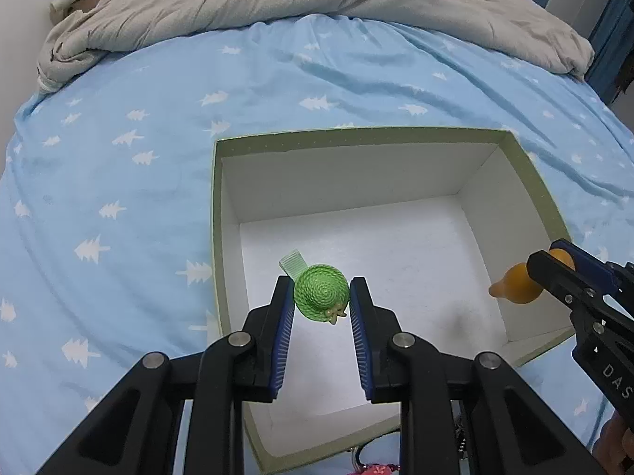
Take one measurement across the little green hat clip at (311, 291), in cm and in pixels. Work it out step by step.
Physical span ~ 2.4 cm
Edges: (301, 313), (324, 263)
Apparent span = sqrt((324 - 301)**2 + (313 - 263)**2) = 55 px
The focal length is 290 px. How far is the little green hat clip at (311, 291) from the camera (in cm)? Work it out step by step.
Depth = focal length * physical span / apparent span = 290 * 2.4 / 55 = 12.7 cm
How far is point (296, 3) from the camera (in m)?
0.438
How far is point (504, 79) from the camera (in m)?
0.464
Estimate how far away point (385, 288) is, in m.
0.241
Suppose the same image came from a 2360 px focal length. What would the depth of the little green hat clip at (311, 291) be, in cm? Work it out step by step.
Depth = focal length * physical span / apparent span = 2360 * 2.4 / 55 = 103.0 cm
